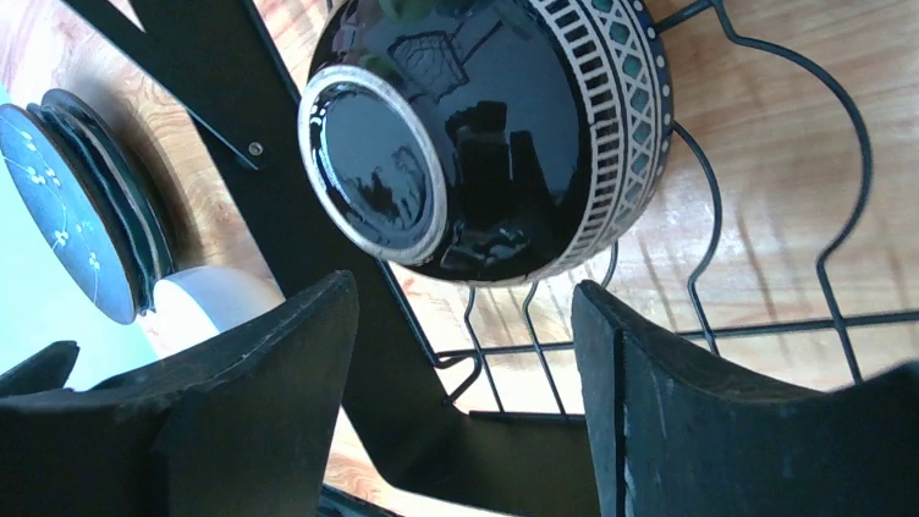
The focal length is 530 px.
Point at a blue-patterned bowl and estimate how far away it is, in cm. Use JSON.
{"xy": [486, 108], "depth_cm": 12.3}
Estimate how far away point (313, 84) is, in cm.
13.8
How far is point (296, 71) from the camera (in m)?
0.274
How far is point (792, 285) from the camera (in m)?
0.165
